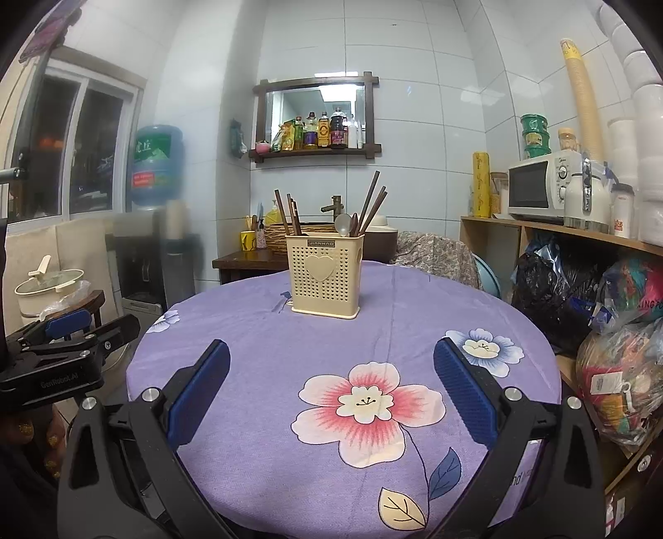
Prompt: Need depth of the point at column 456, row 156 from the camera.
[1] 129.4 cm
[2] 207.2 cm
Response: [1]

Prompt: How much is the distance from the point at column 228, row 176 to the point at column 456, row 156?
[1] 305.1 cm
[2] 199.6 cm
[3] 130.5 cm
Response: [3]

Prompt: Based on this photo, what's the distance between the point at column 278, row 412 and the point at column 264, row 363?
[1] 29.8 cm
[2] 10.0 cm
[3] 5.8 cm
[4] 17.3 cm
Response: [2]

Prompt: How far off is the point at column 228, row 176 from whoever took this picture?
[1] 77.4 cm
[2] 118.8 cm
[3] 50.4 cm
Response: [2]

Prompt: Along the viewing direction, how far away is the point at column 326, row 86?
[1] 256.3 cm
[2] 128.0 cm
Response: [2]

